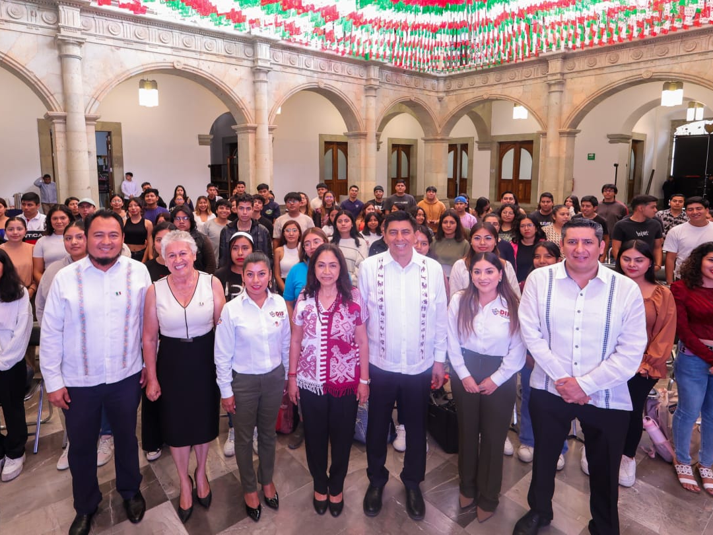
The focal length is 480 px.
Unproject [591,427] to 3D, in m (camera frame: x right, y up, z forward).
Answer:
(1.15, -0.78, 2.37)

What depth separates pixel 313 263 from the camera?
2.60 metres

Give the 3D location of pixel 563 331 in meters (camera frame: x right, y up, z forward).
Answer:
(1.00, -0.31, 2.34)

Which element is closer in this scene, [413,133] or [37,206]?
[37,206]

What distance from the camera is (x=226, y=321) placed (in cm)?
249

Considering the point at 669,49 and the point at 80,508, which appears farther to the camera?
the point at 669,49

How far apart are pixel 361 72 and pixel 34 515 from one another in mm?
11154

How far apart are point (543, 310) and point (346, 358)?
3.38 feet

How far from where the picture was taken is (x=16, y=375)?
3070 mm

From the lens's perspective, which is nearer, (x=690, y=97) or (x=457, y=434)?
(x=457, y=434)

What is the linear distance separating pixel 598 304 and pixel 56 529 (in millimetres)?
3025

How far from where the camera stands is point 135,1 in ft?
27.0

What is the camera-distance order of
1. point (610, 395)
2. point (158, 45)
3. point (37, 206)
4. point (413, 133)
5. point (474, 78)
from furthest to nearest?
point (413, 133) → point (474, 78) → point (158, 45) → point (37, 206) → point (610, 395)

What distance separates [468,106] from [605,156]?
458 cm

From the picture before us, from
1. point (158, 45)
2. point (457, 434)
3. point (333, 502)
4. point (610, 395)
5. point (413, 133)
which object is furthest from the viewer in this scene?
point (413, 133)

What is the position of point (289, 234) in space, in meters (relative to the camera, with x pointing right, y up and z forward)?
(-0.59, 0.29, 4.26)

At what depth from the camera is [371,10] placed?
1080cm

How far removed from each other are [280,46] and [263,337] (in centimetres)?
931

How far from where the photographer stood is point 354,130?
12.2m

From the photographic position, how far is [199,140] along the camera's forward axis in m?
13.5

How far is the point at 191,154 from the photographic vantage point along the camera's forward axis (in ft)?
44.1

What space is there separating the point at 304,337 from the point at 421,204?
215 inches

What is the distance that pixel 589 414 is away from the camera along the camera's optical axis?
2358mm
